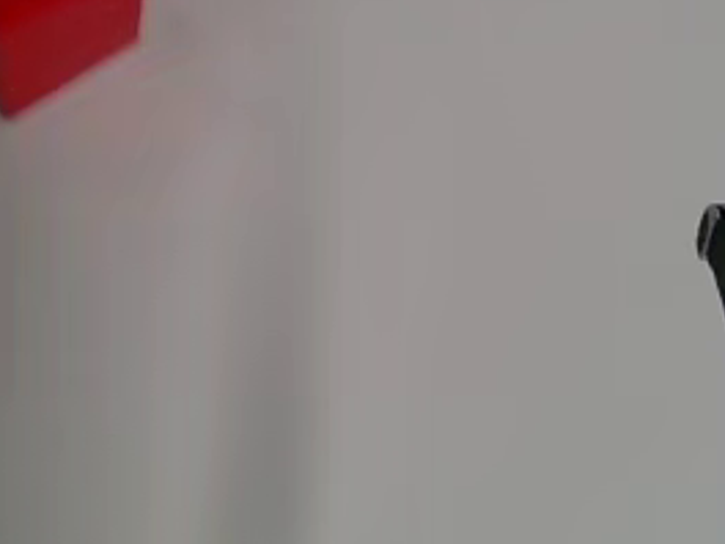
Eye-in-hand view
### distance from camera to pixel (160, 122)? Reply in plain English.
It's 8.3 in away.

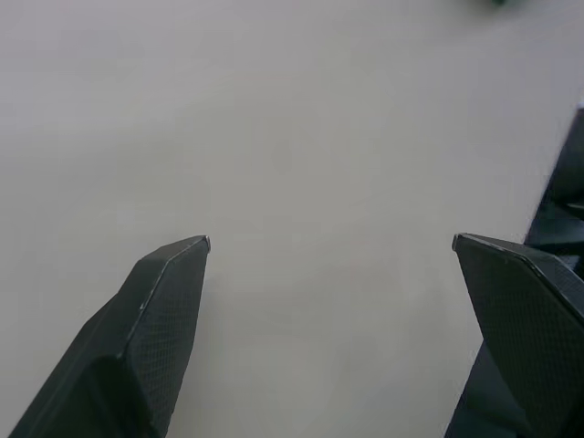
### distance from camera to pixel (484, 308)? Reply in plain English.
It's 3.3 in away.

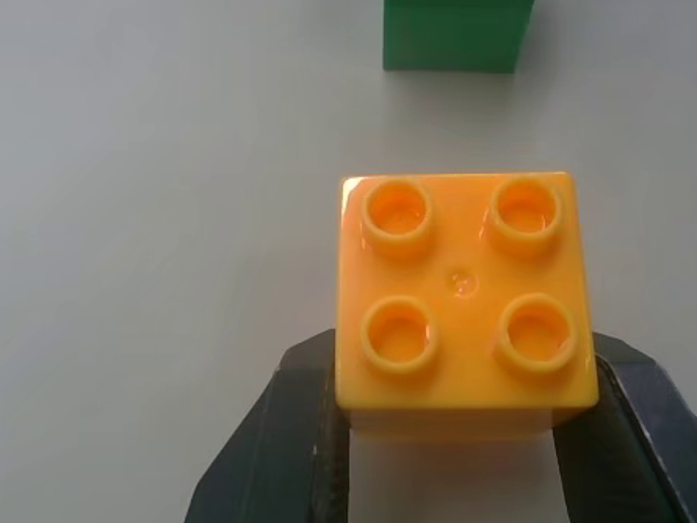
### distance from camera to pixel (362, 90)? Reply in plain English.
It's 5.8 in away.

